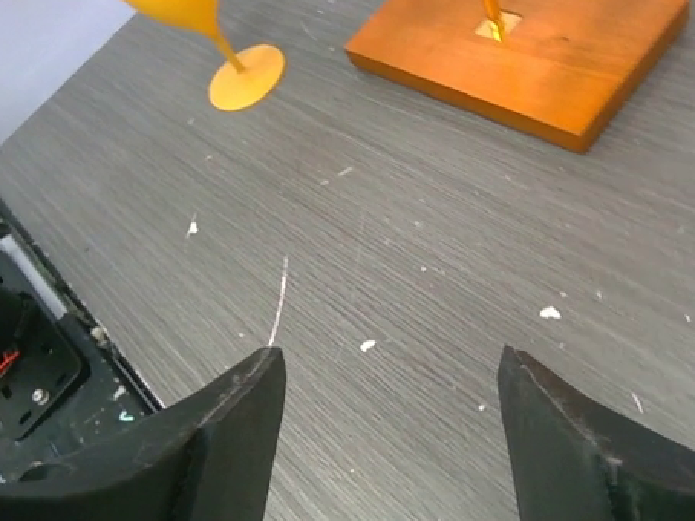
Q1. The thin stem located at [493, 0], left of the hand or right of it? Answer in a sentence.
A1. Relative to the gripper, the thin stem located at [493, 0] is on the right.

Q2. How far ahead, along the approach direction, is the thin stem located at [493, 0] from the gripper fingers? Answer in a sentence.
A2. Along the gripper's pointing direction, the thin stem located at [493, 0] lies ahead of the fingertips by 31.7 cm.

